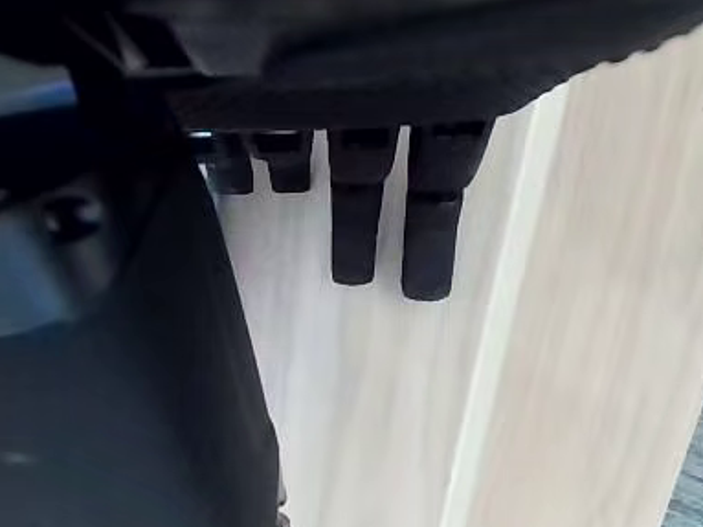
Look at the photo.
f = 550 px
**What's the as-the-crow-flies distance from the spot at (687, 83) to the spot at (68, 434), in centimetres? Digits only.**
56.4

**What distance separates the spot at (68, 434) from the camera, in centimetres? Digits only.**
4.5

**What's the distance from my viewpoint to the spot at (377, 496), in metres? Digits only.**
0.202

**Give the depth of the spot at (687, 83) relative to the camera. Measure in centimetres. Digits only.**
49.3

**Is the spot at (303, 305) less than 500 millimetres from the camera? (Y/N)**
Y.

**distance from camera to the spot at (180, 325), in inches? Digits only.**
2.0

